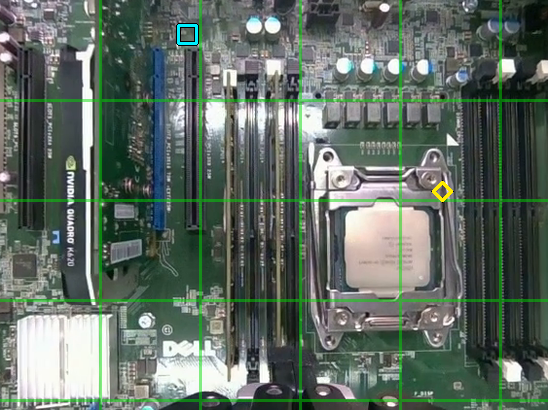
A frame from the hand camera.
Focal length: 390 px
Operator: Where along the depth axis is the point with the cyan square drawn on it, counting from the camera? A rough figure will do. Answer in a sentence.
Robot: The picture puts the point with the cyan square drawn on it at a depth of 201 mm.
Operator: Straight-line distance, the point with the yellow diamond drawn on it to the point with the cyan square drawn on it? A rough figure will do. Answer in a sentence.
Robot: The straight-line distance between the point with the yellow diamond drawn on it and the point with the cyan square drawn on it is 155 mm.
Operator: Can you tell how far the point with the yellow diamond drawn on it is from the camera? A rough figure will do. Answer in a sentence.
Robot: The distance between the lens and the point with the yellow diamond drawn on it is 201 mm.
